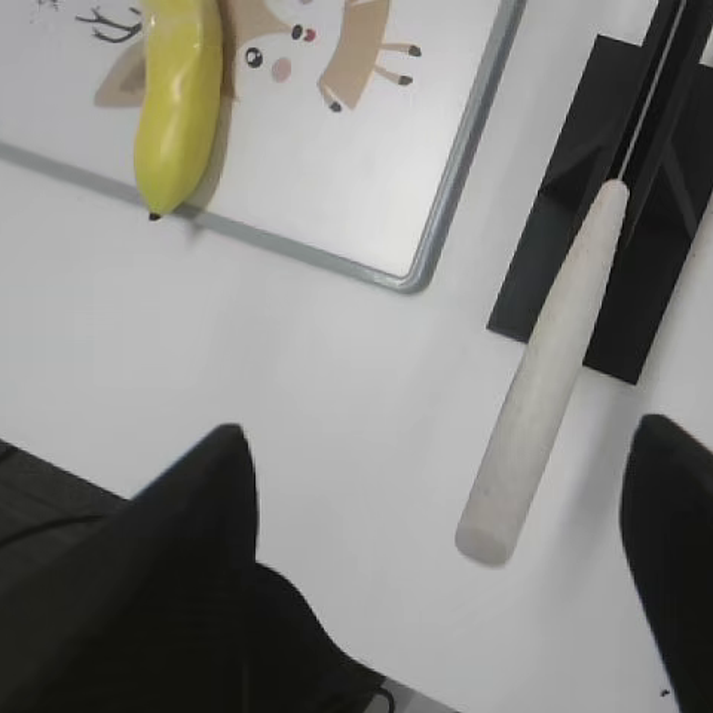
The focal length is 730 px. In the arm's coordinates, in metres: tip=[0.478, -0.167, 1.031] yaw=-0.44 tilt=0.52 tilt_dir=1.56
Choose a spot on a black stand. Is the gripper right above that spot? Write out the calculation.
Black stand: at (698, 104)
Spot straight below the gripper: (512, 426)
Gap right in the picture ≈ 0.073 m
Gap up in the picture ≈ 0.138 m
Picture right, in the arm's axes = (cos(yaw), sin(yaw)) = (cos(-0.44), sin(-0.44)) = (0.905, -0.426)
Picture up, in the arm's axes = (-sin(yaw), cos(yaw)) = (0.426, 0.905)
Move = gap right * picture right + gap up * picture up = 0.073 * (0.905, -0.426) + 0.138 * (0.426, 0.905) = (0.125, 0.094) m
New position = tip + move = (0.478, -0.167) + (0.125, 0.094) = (0.603, -0.073) m
Distance to move = sqrt(0.125^2 + 0.094^2) = 0.156 m
Lined up (within 0.02 m)? 0.156 >= 0.02, so no
